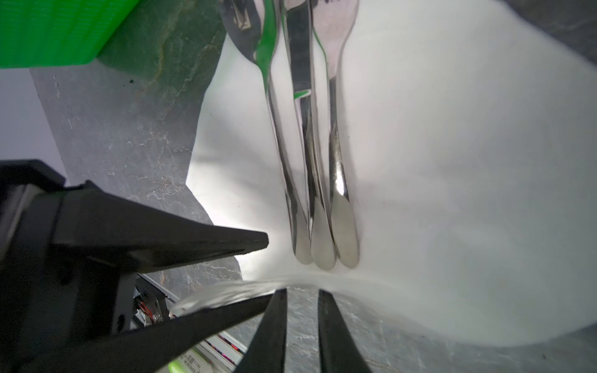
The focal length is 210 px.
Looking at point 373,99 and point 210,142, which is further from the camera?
point 210,142

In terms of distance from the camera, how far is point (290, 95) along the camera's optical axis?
11.7 cm

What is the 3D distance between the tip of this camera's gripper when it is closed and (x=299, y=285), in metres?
0.063

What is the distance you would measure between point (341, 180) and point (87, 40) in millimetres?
257

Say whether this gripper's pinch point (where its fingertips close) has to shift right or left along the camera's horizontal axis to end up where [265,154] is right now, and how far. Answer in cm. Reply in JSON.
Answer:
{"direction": "left", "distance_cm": 2.3}

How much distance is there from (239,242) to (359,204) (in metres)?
0.065

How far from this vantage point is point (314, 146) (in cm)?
11.7

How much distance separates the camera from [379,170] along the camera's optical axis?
10.2cm

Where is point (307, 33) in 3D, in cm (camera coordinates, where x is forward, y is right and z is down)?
(10.3, 0.3, -6.8)

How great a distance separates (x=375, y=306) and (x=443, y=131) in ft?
0.320

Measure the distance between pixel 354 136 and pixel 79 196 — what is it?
115 millimetres

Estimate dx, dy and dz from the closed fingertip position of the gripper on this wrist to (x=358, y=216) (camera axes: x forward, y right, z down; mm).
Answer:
(19, 32, -32)

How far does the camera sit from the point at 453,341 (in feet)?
0.346

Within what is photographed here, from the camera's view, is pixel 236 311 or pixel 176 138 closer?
pixel 236 311

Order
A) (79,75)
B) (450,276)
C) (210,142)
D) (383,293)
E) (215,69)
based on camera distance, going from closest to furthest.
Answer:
(450,276) → (383,293) → (215,69) → (210,142) → (79,75)

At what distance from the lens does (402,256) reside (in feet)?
0.350

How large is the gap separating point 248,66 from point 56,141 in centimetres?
58.4

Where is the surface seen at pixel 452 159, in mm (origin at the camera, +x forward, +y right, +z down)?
(86, 62, -8)

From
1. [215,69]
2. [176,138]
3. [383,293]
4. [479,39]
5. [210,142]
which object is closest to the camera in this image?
[479,39]

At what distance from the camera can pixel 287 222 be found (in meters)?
0.143

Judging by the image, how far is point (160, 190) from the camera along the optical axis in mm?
239

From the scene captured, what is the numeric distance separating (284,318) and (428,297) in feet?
0.248

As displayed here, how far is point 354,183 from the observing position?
11.0 cm

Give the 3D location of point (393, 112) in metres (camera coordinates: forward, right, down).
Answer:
(0.093, 0.040, -0.028)

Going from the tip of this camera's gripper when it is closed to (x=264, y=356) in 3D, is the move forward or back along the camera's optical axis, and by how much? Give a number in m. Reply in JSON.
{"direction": "back", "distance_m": 0.035}

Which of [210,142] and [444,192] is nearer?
[444,192]

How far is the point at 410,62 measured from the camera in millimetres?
85
